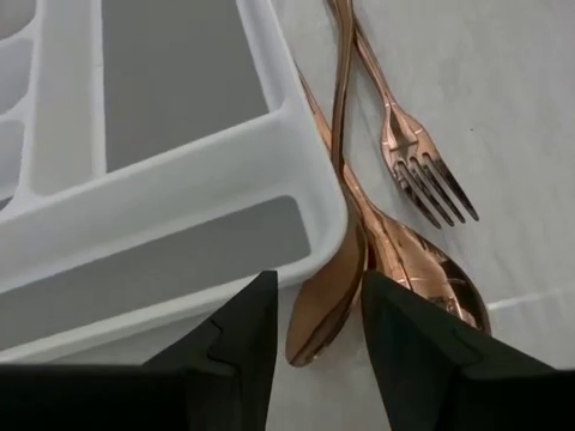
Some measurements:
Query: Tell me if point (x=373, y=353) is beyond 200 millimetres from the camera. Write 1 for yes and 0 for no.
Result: 0
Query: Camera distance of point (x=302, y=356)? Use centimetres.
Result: Approximately 12.6 centimetres.
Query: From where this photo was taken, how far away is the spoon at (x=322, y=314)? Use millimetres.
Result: Approximately 129 millimetres.
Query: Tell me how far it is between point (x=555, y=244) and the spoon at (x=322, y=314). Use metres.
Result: Approximately 0.092 metres.
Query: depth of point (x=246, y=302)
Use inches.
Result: Approximately 3.2 inches.
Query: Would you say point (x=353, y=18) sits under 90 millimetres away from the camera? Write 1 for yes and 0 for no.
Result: 0
